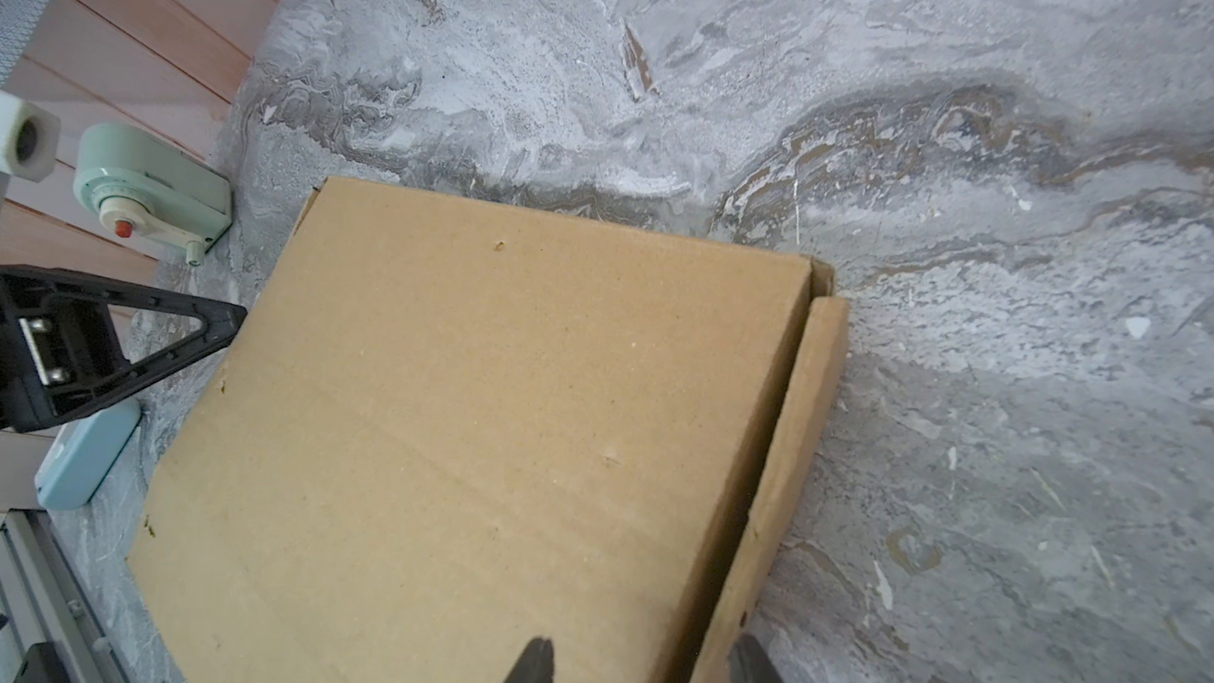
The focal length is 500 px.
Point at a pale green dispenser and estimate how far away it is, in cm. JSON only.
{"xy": [150, 192], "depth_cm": 38.5}
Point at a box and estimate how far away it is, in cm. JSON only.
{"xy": [493, 447], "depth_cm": 16.2}
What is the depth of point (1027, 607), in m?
0.134
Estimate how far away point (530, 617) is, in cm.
13.8
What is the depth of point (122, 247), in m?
0.535
